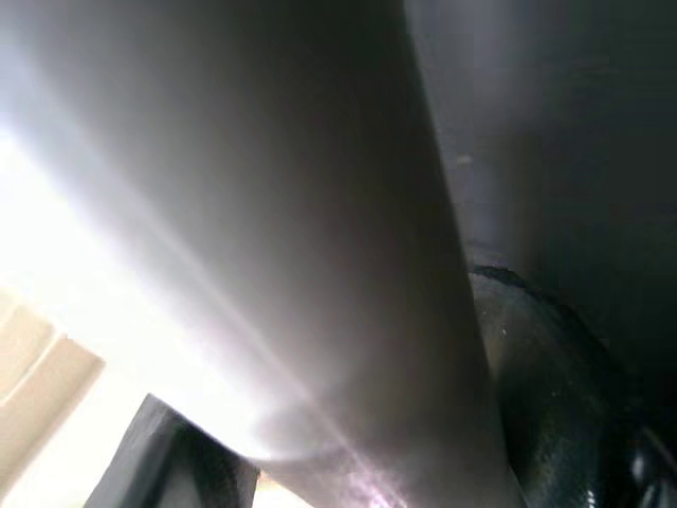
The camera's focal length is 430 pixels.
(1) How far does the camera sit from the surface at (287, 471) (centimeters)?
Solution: 6.5 centimeters.
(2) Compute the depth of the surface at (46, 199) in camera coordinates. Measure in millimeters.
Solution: 45 millimeters.
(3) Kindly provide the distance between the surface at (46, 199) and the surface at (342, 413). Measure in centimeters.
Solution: 4.7 centimeters.
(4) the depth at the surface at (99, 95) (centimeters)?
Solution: 4.1 centimeters.
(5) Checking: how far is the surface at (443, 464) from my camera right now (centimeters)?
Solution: 6.2 centimeters.
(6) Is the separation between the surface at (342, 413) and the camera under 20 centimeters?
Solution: Yes.
